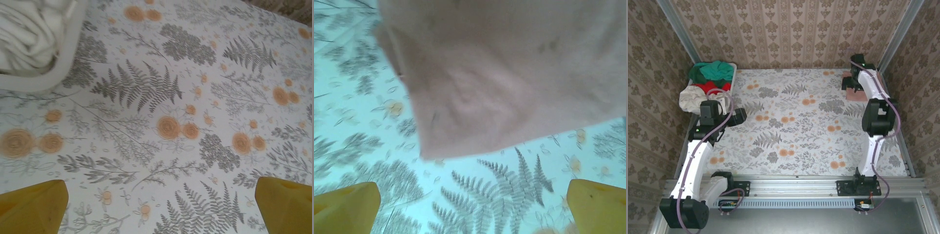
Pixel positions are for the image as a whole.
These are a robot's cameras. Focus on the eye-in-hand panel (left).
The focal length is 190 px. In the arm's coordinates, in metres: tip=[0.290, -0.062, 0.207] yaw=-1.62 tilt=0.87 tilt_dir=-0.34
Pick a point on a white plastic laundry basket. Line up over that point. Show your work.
White plastic laundry basket: at (68, 44)
Spot straight below the gripper: (117, 190)
Error right in the picture ~ -0.073 m
Error up in the picture ~ 0.145 m
Picture right, in the arm's axes = (cos(yaw), sin(yaw)) = (cos(-1.62), sin(-1.62)) = (-0.049, -0.999)
Picture up, in the arm's axes = (-sin(yaw), cos(yaw)) = (0.999, -0.049)
Move = error right * picture right + error up * picture up = -0.073 * (-0.049, -0.999) + 0.145 * (0.999, -0.049) = (0.148, 0.066) m
Goal = tip + move = (0.290, -0.062) + (0.148, 0.066) = (0.438, 0.004) m
Distance to move = sqrt(0.148**2 + 0.066**2) = 0.162 m
Lined up before moving (within 0.02 m)? 0.162 >= 0.02, so no
